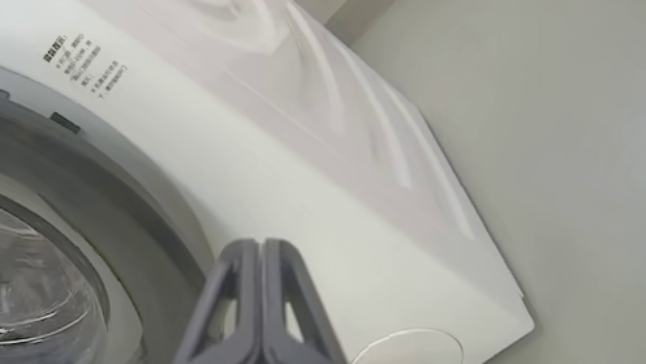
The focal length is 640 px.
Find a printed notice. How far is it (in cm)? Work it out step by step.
Position in the image: (95, 72)
Endpoints: (54, 38), (114, 87)
Size in pixels = √((114 - 54)² + (87 - 38)²) = 77 px
Real size ≈ 4.6 cm
Depth = focal length × real size / size in pixels = 640 × 4.6 / 77 = 38.2 cm
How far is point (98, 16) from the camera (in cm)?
38.5
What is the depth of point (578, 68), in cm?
69.7
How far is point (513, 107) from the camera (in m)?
0.74
